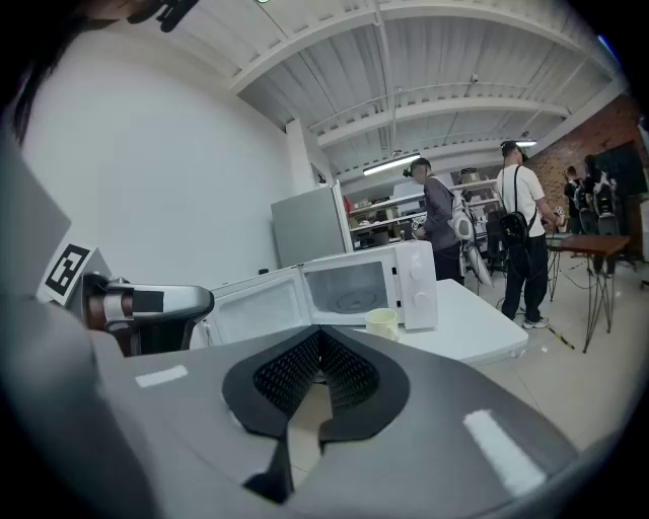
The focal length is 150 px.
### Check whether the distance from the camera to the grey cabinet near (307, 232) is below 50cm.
No.

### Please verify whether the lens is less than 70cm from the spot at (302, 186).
No.

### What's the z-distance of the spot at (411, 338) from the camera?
Roughly 35.5cm.

